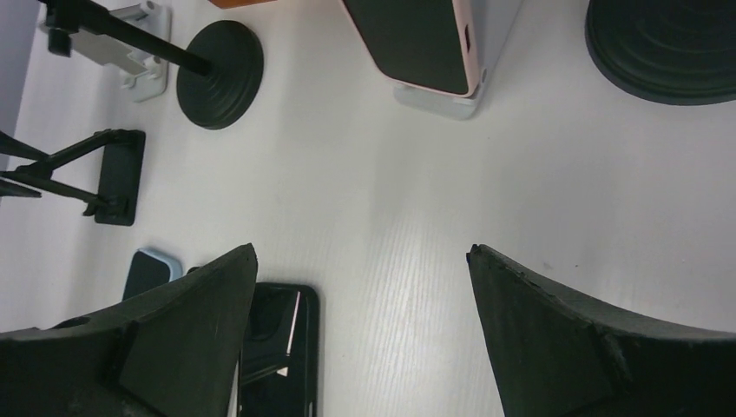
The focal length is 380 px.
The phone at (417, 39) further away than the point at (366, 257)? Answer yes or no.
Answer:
No
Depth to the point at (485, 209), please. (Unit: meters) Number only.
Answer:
0.250
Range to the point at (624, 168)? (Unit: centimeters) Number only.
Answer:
21.6
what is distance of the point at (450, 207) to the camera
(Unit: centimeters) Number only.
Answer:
26.1
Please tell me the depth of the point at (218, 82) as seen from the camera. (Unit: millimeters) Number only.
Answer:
366
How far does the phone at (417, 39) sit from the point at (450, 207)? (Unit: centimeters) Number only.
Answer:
11.1
